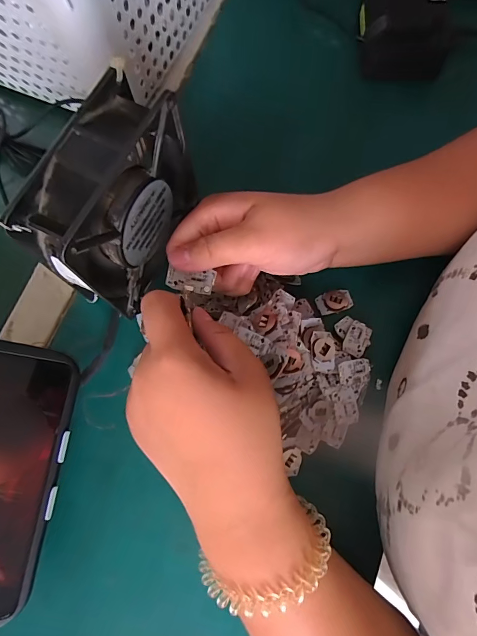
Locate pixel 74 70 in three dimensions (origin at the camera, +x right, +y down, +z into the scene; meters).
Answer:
(-0.127, -0.191, 0.309)

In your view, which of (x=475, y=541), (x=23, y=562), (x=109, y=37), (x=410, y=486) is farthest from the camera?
(x=109, y=37)

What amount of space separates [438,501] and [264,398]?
9.9cm

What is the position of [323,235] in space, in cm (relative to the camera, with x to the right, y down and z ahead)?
(5.3, -5.0, 22.5)

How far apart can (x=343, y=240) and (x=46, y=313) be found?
24.3 cm

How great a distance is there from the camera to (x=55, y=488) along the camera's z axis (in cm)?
24.8

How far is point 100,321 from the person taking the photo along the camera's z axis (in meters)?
0.300

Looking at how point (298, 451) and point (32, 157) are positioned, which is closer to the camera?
point (298, 451)

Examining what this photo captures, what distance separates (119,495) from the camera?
0.885 ft

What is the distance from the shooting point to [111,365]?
0.968 ft

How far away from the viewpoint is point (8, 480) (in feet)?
0.777

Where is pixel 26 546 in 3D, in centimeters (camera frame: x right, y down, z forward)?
(-13.9, 15.0, 23.4)

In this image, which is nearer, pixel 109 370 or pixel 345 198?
pixel 345 198

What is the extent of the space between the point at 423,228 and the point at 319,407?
0.483 ft

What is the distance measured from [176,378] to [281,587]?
11.1cm

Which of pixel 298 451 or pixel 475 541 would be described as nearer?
pixel 475 541

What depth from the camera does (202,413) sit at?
17.1cm

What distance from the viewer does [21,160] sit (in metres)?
0.344

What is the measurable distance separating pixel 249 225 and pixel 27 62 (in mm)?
256

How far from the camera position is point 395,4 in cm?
34.5

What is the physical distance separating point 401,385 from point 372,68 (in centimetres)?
30.8

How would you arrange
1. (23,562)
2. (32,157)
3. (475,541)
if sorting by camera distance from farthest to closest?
(32,157)
(23,562)
(475,541)

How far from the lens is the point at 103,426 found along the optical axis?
28.2 cm
